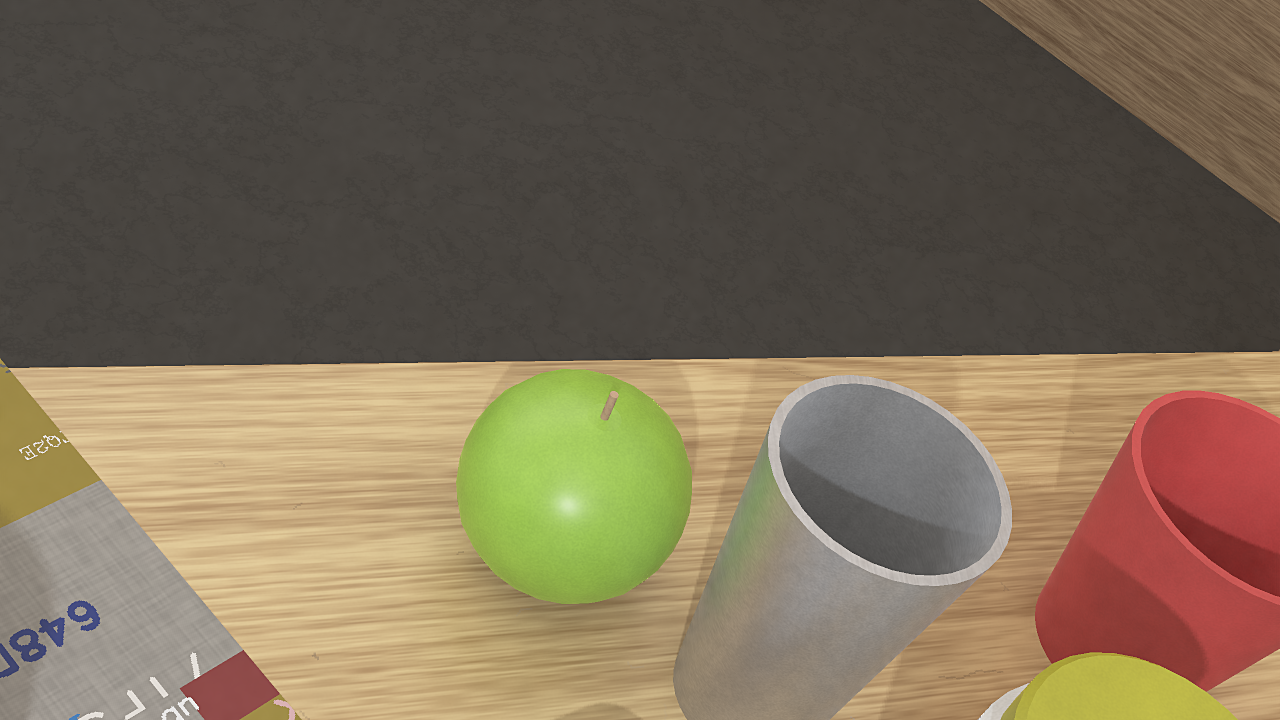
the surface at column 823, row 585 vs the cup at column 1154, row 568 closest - The surface at column 823, row 585.
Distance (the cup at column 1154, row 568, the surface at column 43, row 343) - 1442 mm.
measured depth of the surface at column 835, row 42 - 2544 mm.
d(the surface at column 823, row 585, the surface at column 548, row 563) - 88 mm.
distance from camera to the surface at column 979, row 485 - 399 mm.
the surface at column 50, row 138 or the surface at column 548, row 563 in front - The surface at column 548, row 563.
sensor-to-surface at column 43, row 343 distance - 1638 mm.
